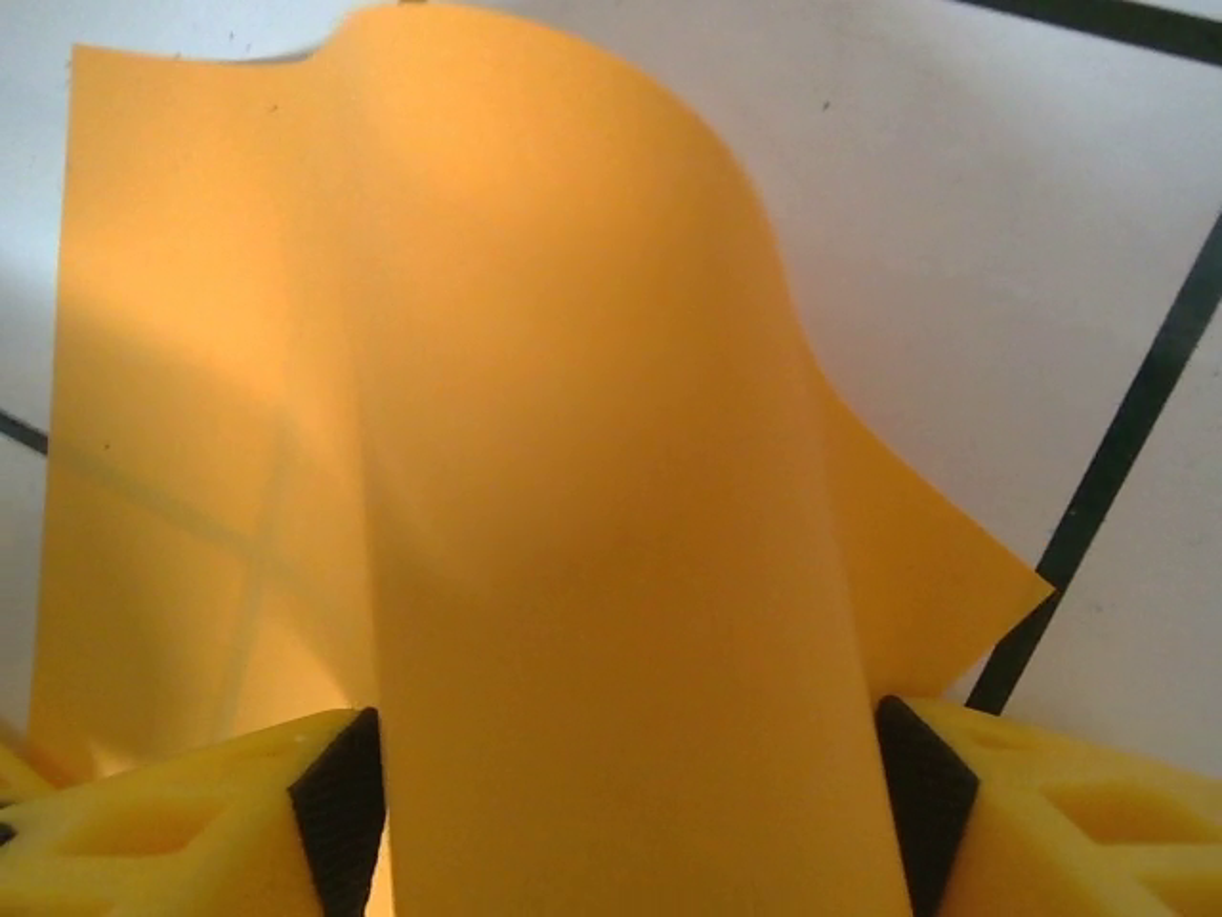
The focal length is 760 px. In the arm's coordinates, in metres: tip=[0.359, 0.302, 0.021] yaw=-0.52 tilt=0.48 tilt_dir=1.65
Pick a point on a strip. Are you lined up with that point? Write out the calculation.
Strip: pixel (1194, 306)
Spot straight below the gripper: (627, 745)
Error right in the picture ≈ 0.061 m
Error up in the picture ≈ 0.050 m
Picture right, in the arm's axes = (cos(yaw), sin(yaw)) = (cos(-0.52), sin(-0.52)) = (0.868, -0.497)
Picture up, in the arm's axes = (-sin(yaw), cos(yaw)) = (0.497, 0.868)
Move = error right × picture right + error up × picture up = 0.061 × (0.868, -0.497) + 0.050 × (0.497, 0.868) = (0.078, 0.013) m
New position = tip + move = (0.359, 0.302) + (0.078, 0.013) = (0.437, 0.315) m
Distance to move = √(0.078² + 0.013²) = 0.079 m
Lined up (within 0.02 m)? 0.079 ≥ 0.02, so no
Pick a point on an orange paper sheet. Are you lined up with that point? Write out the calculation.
Orange paper sheet: pixel (434, 358)
Spot straight below the gripper: (627, 745)
Error right in the picture ≈ -0.020 m
Error up in the picture ≈ 0.047 m
Picture right, in the arm's axes = (cos(yaw), sin(yaw)) = (cos(-0.52), sin(-0.52)) = (0.868, -0.497)
Picture up, in the arm's axes = (-sin(yaw), cos(yaw)) = (0.497, 0.868)
Move = error right × picture right + error up × picture up = -0.020 × (0.868, -0.497) + 0.047 × (0.497, 0.868) = (0.006, 0.051) m
New position = tip + move = (0.359, 0.302) + (0.006, 0.051) = (0.365, 0.353) m
Distance to move = √(0.006² + 0.051²) = 0.051 m
Lined up (within 0.02 m)? 0.051 ≥ 0.02, so no
